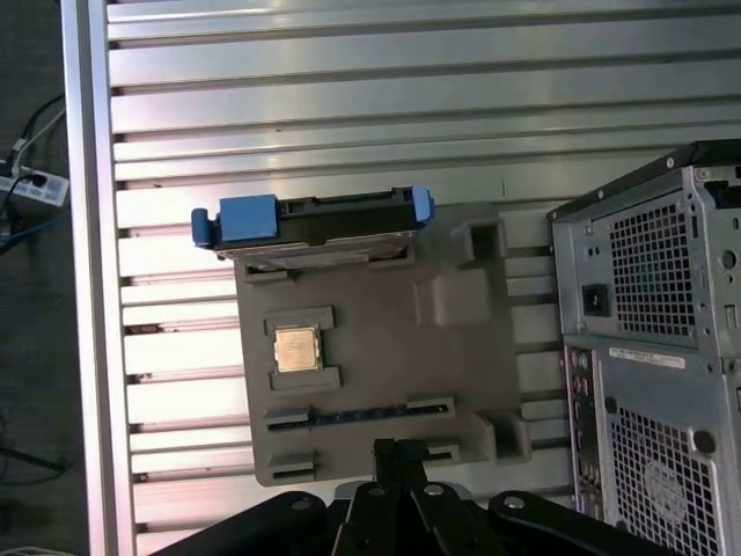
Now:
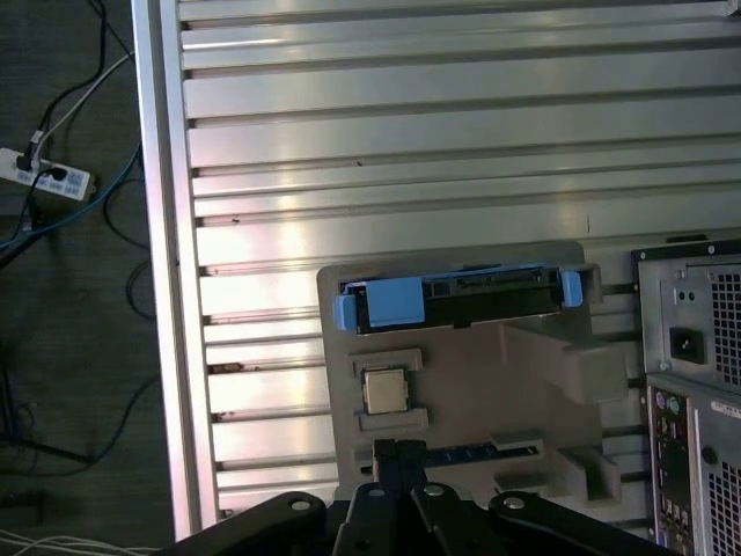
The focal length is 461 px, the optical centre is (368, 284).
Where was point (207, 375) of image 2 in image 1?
[124, 336]
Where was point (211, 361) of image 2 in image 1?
[128, 322]
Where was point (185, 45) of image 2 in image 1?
[111, 18]
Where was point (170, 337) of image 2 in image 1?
[88, 298]
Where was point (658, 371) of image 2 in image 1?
[574, 332]
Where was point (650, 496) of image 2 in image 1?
[570, 461]
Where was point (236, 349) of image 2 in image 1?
[154, 310]
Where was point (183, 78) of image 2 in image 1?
[108, 48]
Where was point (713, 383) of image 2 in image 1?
[616, 334]
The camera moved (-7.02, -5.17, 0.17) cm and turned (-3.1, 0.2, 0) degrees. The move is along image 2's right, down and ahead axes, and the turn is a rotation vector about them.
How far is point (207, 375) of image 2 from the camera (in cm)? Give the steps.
Same point in image 1: (124, 336)
Lens distortion: small
With the camera's turn undone = (124, 336) rotated by (3.1, -0.2, 0) degrees = (123, 311)
Disparity in x = 123 - 207 = -84 px
Pixels from centre = 123 - 368 = -245 px
Depth = (focal length * move right - pixels from centre * move ahead) / disparity = (461 * (-7.02) - (-245) * 0.17) / (-84) = (-3236.22 - (-41.65)) / (-84) = -3194.57 / (-84) = 38.0 cm
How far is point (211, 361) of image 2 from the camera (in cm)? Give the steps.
Same point in image 1: (128, 322)
Lens distortion: small
With the camera's turn undone = (128, 322) rotated by (3.1, -0.2, 0) degrees = (127, 297)
Disparity in x = 127 - 211 = -84 px
Pixels from centre = 127 - 368 = -241 px
Depth = (focal length * move right - pixels from centre * move ahead) / disparity = (461 * (-7.02) - (-241) * 0.17) / (-84) = (-3236.22 - (-40.97)) / (-84) = -3195.25 / (-84) = 38.0 cm
